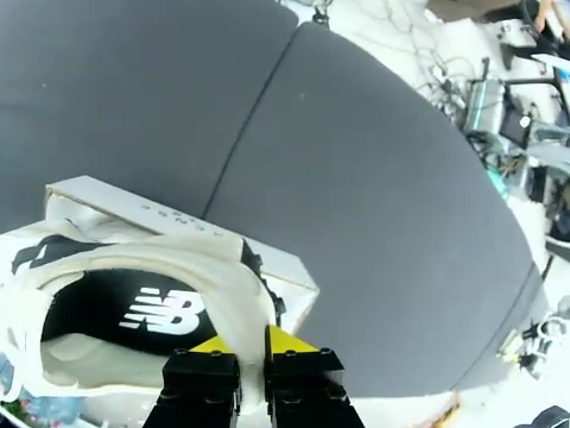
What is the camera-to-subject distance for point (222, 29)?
294 mm

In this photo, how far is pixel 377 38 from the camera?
1053 millimetres

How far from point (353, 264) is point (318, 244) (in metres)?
0.080

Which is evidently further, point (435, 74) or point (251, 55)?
point (435, 74)

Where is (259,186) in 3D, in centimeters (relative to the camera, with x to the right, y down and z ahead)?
(-3.7, -4.1, 36.1)

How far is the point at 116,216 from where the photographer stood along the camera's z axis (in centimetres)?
23.4

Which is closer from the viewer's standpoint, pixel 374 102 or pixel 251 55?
pixel 251 55

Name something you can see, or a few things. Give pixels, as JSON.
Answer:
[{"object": "insole", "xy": [130, 316]}]

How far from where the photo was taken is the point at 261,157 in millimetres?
352

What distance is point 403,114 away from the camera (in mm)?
382

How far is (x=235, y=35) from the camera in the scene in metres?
0.300

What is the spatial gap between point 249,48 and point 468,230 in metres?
0.581

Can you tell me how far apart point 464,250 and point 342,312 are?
348mm

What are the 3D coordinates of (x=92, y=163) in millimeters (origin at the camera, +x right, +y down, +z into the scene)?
(-291, -85, 296)

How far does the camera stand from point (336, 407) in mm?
61

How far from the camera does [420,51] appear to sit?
3.656 ft

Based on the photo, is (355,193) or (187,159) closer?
(187,159)

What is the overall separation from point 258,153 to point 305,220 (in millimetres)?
124
